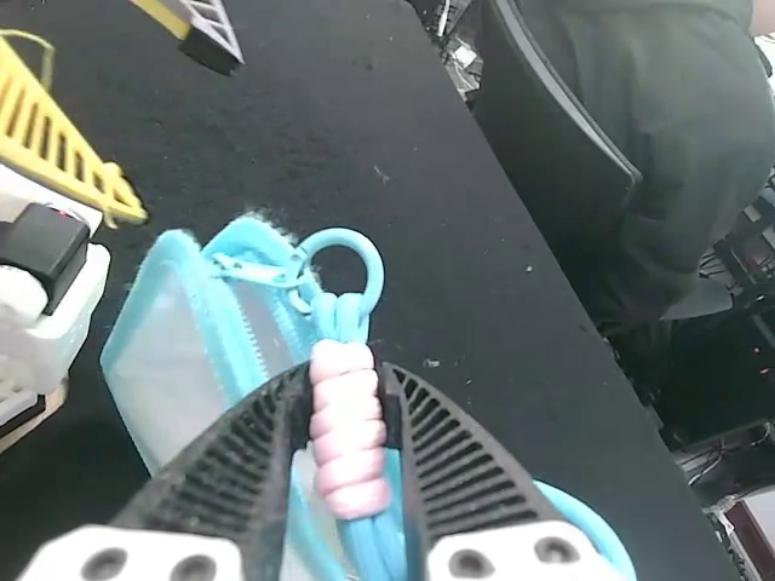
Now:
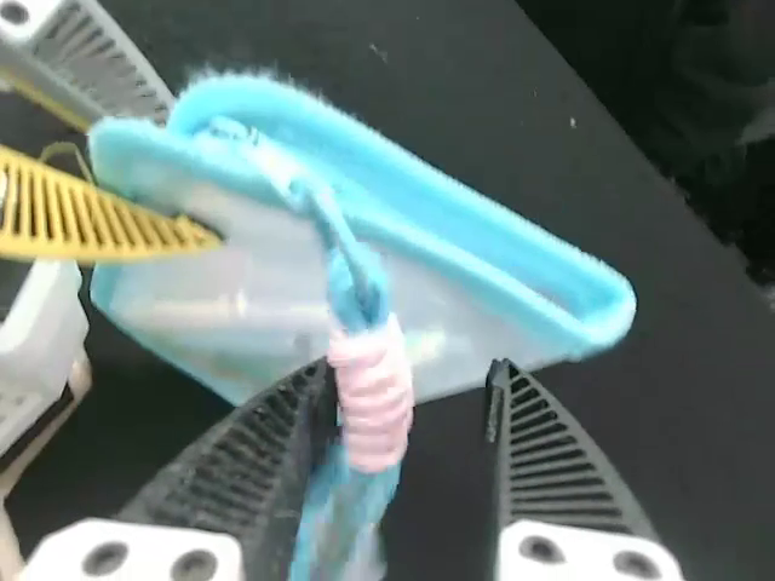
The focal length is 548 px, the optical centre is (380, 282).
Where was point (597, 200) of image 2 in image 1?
[541, 339]
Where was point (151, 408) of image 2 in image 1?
[115, 438]
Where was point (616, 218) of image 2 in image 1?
[555, 358]
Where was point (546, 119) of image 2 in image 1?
[509, 261]
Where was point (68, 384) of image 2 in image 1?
[44, 395]
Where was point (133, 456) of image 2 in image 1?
[87, 480]
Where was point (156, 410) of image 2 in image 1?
[118, 441]
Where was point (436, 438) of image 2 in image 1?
hidden
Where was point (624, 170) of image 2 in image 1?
[567, 319]
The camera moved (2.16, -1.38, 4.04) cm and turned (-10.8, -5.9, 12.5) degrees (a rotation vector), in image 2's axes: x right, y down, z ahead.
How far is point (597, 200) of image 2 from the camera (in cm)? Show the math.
In image 1: (541, 339)
Lens distortion: small
Corrected for the turn = (541, 339) rotated by (10.8, 5.9, -12.5) degrees = (603, 192)
Shift in y = 192 − 200 = -8 px, too small to triangulate
Depth ≈ 44.9 cm
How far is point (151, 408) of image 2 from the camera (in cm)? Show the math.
In image 1: (115, 438)
Lens distortion: small
Corrected for the turn = (115, 438) rotated by (10.8, 5.9, -12.5) degrees = (216, 371)
Shift in x = 216 − 151 = 65 px
Pixels from centre = 216 − 380 = -164 px
Depth = (focal length × move right − pixels from centre × move ahead) / shift = (548 × 2.16 − (-164) × 4.04) / 65 = (1183.68 − (-662.56)) / 65 = 1846.24 / 65 = 28.4 cm
